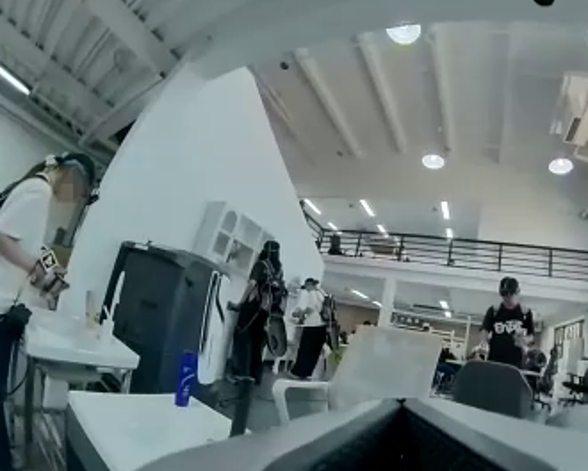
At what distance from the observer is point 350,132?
7.048 metres

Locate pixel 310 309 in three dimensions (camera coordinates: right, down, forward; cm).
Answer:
(21.1, 105.2, 380.5)

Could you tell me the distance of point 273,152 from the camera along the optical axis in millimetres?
4065

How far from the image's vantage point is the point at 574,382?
2874 millimetres

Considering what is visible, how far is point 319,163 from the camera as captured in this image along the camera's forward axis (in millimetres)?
8416

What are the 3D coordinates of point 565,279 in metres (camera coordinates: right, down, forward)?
(5.606, 0.836, 3.678)

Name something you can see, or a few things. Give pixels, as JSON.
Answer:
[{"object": "sink counter", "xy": [136, 423]}]

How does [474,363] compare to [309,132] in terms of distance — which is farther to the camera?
[309,132]

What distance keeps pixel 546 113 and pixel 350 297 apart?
663.9 cm

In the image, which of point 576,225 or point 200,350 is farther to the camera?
point 576,225

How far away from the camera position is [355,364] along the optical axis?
3.669ft

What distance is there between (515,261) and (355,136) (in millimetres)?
5303

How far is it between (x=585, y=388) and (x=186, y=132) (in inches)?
294.97

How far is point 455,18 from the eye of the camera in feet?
3.150

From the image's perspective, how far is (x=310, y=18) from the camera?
1334 mm

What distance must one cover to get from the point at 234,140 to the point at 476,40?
4212mm

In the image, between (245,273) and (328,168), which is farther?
(328,168)

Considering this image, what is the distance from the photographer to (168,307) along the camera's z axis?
1560 millimetres
